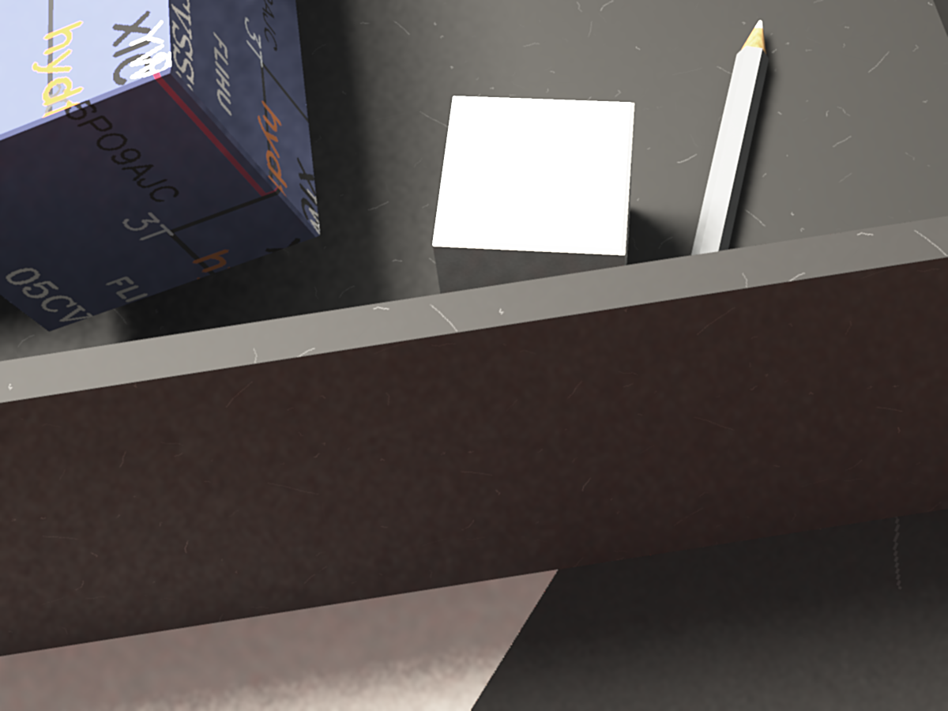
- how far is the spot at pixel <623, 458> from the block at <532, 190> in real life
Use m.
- 0.080 m
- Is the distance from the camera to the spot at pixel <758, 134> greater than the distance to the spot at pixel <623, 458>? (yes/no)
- yes
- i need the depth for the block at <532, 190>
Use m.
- 0.371 m
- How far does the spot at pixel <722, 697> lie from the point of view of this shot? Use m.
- 0.355 m
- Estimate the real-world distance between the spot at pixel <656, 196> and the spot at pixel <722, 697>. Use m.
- 0.144 m
